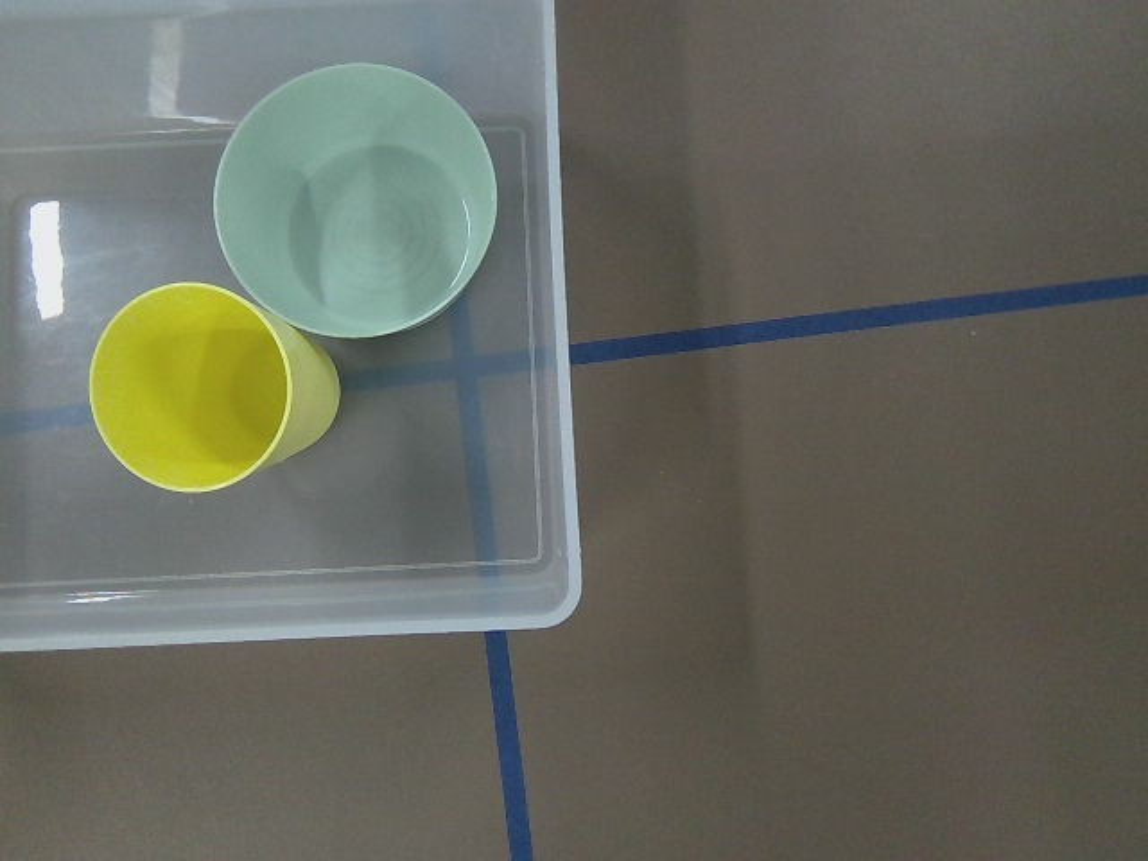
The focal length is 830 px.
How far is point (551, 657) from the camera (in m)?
0.38
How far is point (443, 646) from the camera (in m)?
0.38
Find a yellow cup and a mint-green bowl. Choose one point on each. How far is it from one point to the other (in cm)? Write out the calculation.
Yellow cup: at (208, 390), depth ≈ 37.4 cm
Mint-green bowl: at (356, 192), depth ≈ 39.8 cm
Difference in the image plane ≈ 11.2 cm
Depth difference = 39.8 − 37.4 = 2.4 cm
Straight-line distance = √(difference in the image plane² + depth difference²) = √(11.2² + 2.4²) = 11.5 cm
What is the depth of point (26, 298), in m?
0.39
